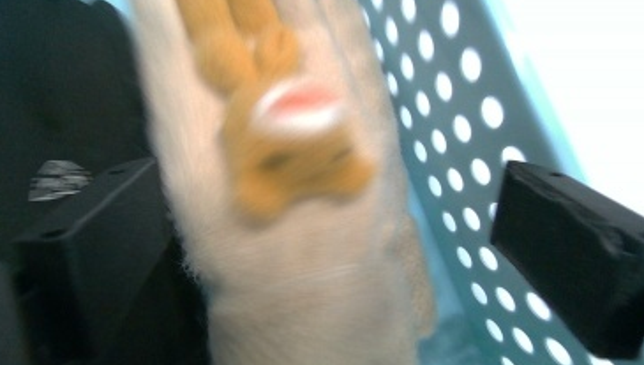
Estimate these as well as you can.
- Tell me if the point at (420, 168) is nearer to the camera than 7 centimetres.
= no
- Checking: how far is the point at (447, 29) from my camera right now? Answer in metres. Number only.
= 0.119
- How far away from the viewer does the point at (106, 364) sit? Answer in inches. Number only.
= 4.6
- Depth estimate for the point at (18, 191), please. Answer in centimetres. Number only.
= 11.5
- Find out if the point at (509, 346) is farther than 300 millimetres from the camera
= no
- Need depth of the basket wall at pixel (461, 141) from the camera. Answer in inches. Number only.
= 5.1
